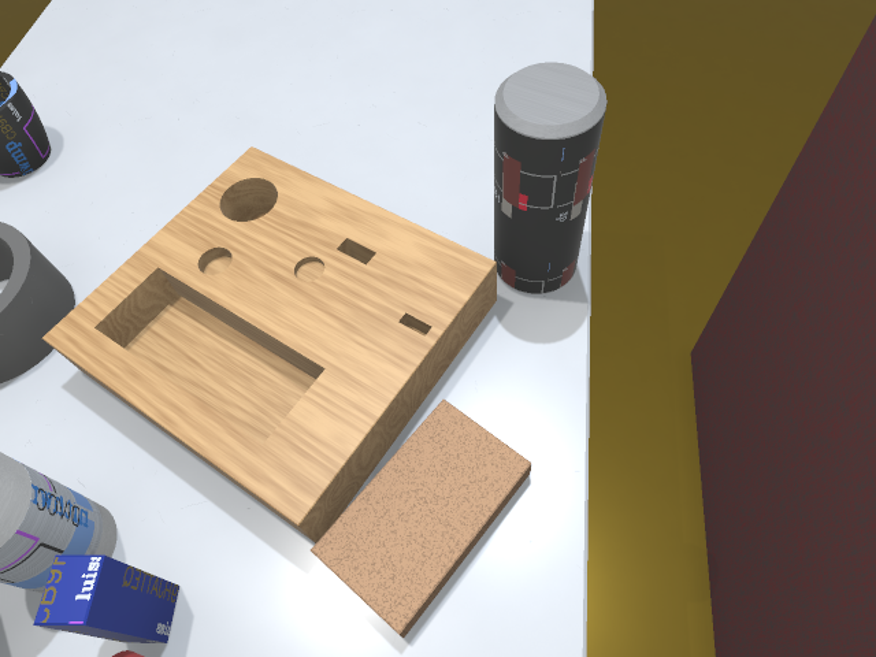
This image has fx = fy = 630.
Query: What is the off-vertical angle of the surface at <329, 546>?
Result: 90 deg
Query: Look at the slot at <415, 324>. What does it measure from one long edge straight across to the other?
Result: 7 mm
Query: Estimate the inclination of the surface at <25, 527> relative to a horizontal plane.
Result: 90 deg
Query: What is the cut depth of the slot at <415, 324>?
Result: 13 mm
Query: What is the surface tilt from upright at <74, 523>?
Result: 0 deg
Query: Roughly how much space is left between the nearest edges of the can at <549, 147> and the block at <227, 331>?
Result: 12 mm
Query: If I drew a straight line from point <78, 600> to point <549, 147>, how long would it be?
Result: 277 mm
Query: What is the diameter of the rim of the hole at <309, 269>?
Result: 18 mm
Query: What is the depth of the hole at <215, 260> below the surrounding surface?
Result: 9 mm
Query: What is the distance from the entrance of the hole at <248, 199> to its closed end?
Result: 34 mm
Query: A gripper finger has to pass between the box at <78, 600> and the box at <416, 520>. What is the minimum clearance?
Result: 72 mm
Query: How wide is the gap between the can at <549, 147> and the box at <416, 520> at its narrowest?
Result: 92 mm
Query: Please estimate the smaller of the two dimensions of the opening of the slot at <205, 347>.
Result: 50 mm
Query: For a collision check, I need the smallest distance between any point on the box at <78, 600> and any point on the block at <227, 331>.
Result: 55 mm
